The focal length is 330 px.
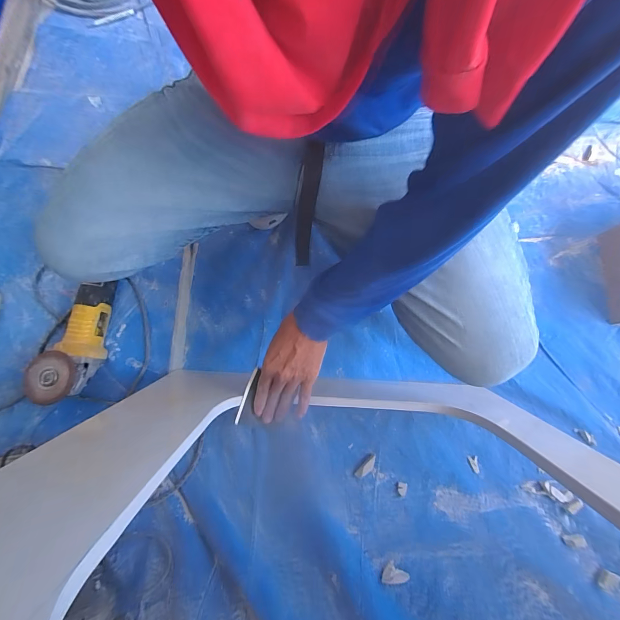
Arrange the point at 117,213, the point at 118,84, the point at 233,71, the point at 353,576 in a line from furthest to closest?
the point at 118,84 > the point at 353,576 > the point at 117,213 > the point at 233,71

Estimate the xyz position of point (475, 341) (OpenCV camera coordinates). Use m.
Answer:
(0.195, 0.037, 0.386)

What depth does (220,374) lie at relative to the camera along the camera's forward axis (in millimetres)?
653

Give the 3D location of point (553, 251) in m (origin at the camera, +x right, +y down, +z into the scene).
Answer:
(0.517, -0.124, 0.698)

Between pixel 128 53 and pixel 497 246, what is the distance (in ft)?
3.21

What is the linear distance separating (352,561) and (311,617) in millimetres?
113

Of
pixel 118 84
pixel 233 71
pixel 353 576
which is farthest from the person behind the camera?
pixel 118 84

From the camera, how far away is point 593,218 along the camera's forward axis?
0.69m

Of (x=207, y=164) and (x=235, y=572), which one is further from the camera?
(x=235, y=572)

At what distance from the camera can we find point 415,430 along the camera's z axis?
0.63 meters

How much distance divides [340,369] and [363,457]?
0.551 ft

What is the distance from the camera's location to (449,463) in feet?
2.02

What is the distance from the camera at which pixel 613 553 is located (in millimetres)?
599

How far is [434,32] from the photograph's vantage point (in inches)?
7.08

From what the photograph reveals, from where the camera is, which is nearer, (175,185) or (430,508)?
(175,185)

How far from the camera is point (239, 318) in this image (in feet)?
2.21

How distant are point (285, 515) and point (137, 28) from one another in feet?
3.84

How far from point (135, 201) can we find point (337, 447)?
0.53m

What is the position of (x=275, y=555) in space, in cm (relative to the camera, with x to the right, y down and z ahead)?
(-6.1, 43.7, 58.5)

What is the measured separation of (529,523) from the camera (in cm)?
60.4

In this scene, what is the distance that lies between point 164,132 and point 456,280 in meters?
0.42

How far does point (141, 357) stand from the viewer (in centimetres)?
65.0

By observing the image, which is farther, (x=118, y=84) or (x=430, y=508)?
(x=118, y=84)
